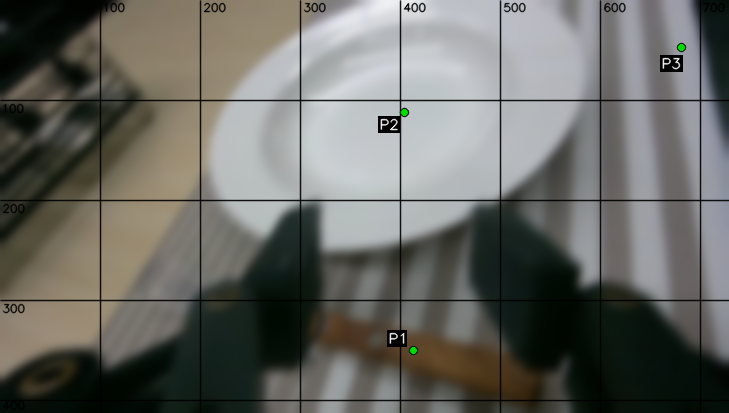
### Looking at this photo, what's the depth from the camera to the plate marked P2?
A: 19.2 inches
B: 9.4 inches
B

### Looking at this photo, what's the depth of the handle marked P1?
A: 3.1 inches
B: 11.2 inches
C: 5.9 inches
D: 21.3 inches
C

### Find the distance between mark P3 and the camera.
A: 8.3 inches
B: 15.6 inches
A

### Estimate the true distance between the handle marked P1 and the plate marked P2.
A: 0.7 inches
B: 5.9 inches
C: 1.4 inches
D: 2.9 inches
B

